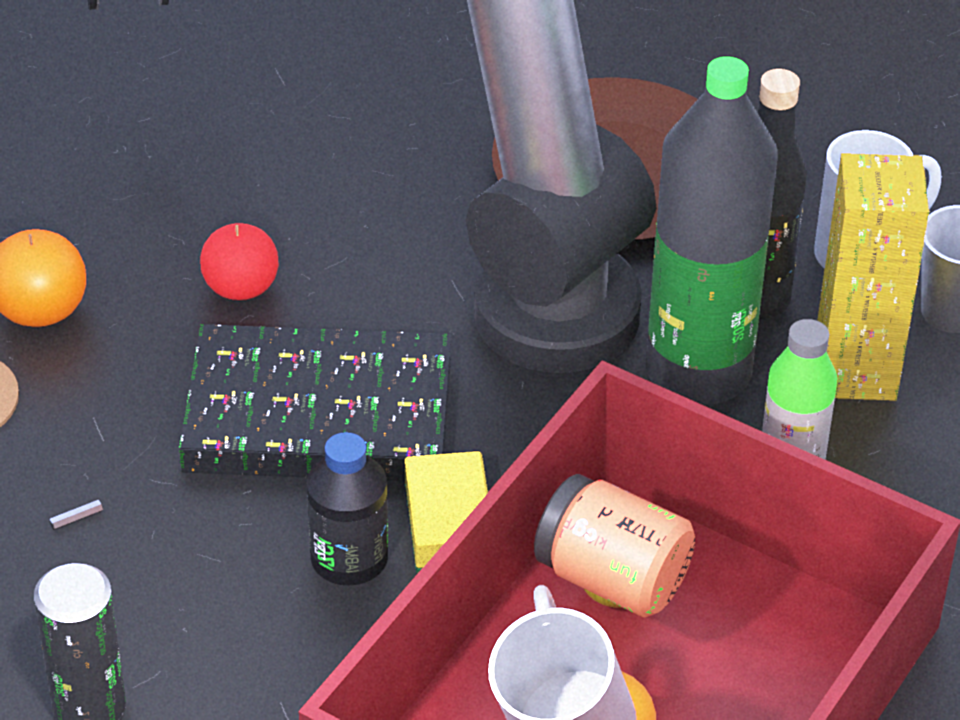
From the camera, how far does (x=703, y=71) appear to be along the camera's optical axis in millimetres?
2455

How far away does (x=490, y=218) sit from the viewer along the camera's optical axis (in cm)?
210.3

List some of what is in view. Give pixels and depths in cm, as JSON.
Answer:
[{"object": "bottle", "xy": [711, 242], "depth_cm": 202.1}]

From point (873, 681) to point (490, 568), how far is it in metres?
0.29

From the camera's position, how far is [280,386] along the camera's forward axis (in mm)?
2116

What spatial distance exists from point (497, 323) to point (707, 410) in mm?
254

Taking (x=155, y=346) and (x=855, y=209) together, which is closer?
(x=855, y=209)

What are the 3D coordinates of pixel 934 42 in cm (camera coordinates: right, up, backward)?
(42.9, 30.0, -249.0)

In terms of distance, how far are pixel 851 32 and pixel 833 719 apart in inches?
35.75

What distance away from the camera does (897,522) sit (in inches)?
75.63

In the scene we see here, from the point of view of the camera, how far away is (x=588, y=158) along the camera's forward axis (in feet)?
6.81

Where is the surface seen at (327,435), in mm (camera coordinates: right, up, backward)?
(-120, -60, -2078)

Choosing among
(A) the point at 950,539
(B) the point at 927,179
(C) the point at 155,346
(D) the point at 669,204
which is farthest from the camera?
(B) the point at 927,179

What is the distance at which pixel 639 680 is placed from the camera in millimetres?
1938

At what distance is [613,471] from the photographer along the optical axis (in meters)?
2.07

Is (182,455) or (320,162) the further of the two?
(320,162)

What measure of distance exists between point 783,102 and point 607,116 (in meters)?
0.35

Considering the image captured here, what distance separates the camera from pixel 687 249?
203.4 centimetres
